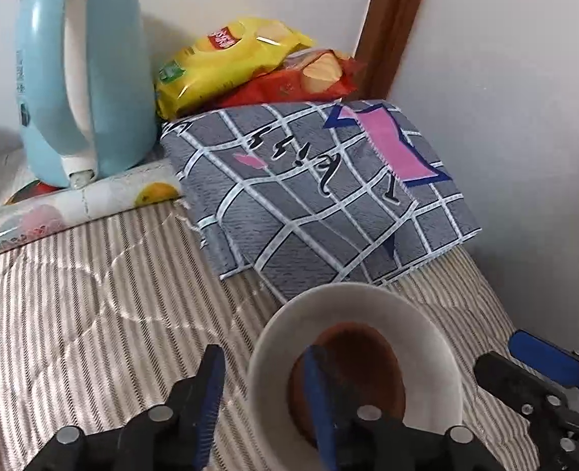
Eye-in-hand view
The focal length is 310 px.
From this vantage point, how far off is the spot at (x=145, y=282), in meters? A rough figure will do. 0.21 m
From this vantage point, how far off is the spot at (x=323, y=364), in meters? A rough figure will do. 0.10 m
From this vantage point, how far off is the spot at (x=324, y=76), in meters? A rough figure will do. 0.28 m
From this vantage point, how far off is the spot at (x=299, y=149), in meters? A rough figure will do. 0.26 m
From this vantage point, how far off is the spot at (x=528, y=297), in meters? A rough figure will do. 0.34 m
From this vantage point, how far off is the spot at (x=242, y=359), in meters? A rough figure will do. 0.19 m
